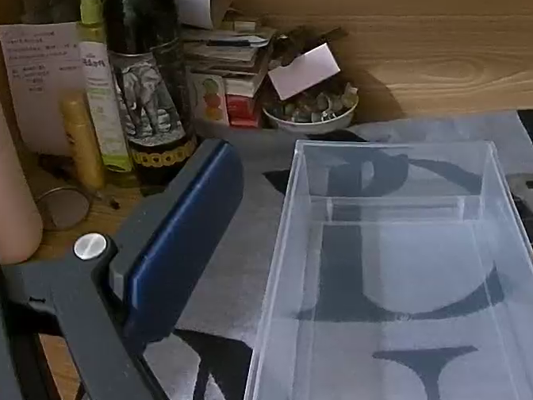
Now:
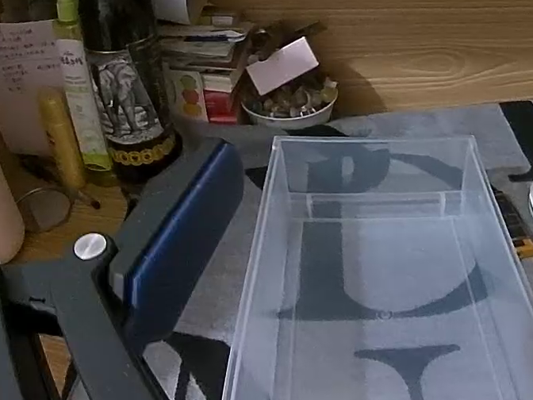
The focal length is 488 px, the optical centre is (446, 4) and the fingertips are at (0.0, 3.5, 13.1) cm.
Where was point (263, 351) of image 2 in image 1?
[283, 351]
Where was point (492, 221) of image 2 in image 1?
[511, 225]
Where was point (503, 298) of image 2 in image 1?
[520, 300]
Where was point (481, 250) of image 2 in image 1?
[500, 254]
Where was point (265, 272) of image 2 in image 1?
[287, 274]
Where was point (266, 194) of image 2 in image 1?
[289, 197]
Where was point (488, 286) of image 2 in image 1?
[505, 289]
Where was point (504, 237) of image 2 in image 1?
[523, 241]
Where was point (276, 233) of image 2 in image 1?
[297, 236]
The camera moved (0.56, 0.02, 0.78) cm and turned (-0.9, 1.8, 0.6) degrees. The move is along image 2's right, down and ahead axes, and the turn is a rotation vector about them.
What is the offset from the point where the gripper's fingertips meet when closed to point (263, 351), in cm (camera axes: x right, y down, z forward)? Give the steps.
Same point in image 1: (283, 351)
Lens distortion: too large to triangulate
Depth ≈ 21.9 cm
Right of the camera ≈ -10.8 cm
Down from the camera ≈ 20.5 cm
From the fingertips = (right, down, depth) − fingertips = (-10.8, 20.5, 21.9) − (0.0, 3.5, 13.1) = (-10.8, 17.0, 8.8) cm
Between the fingers? no
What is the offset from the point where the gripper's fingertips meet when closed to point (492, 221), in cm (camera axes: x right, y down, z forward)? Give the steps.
Same point in image 1: (511, 225)
Lens distortion: too large to triangulate
Depth ≈ 30.9 cm
Right of the camera ≈ 3.1 cm
Down from the camera ≈ 14.8 cm
From the fingertips = (right, down, depth) − fingertips = (3.1, 14.8, 30.9) − (0.0, 3.5, 13.1) = (3.1, 11.3, 17.8) cm
Between the fingers? no
